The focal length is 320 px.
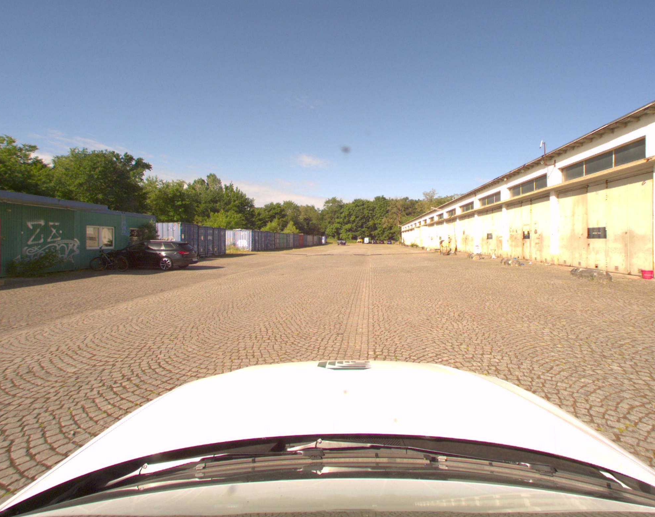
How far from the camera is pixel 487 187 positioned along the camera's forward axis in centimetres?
2449

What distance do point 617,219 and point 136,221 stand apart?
23783 mm

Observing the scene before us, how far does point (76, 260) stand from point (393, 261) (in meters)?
18.0

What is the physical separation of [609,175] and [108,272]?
2100cm

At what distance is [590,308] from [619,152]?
9.21 meters

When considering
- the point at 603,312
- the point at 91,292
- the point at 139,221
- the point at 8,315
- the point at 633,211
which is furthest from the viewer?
the point at 139,221

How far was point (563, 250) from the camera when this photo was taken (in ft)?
49.9

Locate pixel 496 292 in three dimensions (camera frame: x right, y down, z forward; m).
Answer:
(4.58, 0.90, 8.55)

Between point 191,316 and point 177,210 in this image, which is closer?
point 191,316

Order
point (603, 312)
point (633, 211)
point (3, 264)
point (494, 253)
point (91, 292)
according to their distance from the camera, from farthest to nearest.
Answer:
point (494, 253) → point (3, 264) → point (633, 211) → point (91, 292) → point (603, 312)

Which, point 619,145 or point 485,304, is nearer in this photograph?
point 485,304

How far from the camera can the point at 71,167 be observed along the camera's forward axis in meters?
39.7

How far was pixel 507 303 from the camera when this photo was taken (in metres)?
7.11

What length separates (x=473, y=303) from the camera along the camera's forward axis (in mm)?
7233

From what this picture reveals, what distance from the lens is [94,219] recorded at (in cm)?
1641

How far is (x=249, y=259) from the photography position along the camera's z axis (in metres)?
24.6

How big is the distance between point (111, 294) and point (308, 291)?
5.44 meters

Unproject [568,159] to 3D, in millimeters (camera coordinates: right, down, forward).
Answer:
(11342, -4618, 14323)

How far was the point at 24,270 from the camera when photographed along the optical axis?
1297 centimetres

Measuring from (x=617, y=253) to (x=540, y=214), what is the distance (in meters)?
5.96

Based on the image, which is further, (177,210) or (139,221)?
(177,210)

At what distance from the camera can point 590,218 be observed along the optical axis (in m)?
13.2

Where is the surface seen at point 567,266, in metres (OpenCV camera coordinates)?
(11.51, 0.36, 14.88)
